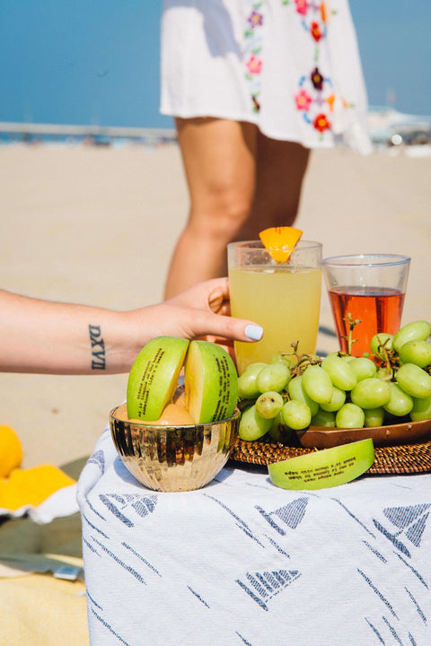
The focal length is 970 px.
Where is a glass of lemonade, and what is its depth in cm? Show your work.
Location: (276, 298)
Edge pixels: (268, 362), (274, 249)
Size in the image = √((274 − 268)² + (362 − 249)²) = 113 px
Real size ≈ 11.6 cm
Distance from the camera = focal length × real size ÷ size in the image = 970 × 11.6 ÷ 113 = 99.6 cm
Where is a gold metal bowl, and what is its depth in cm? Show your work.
Location: (174, 451)
Edge pixels: (117, 449), (230, 452)
Size in the image = √((230 − 117)² + (452 − 449)²) = 113 px
Real size ≈ 8.8 cm
Distance from the camera = focal length × real size ÷ size in the image = 970 × 8.8 ÷ 113 = 75.5 cm
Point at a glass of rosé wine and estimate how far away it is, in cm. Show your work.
Location: (365, 295)
Edge pixels: (354, 355), (373, 254)
Size in the image = √((373 − 354)² + (355 − 254)²) = 103 px
Real size ≈ 10.7 cm
Distance from the camera = focal length × real size ÷ size in the image = 970 × 10.7 ÷ 103 = 100.8 cm
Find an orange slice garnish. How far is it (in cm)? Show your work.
Location: (280, 241)
Edge pixels: (265, 246), (302, 234)
Size in the image = √((302 − 265)² + (246 − 234)²) = 39 px
Real size ≈ 3.9 cm
Distance from the camera = focal length × real size ÷ size in the image = 970 × 3.9 ÷ 39 = 97.0 cm
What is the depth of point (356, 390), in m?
0.807
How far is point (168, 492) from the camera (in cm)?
77.1
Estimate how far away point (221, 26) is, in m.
1.333
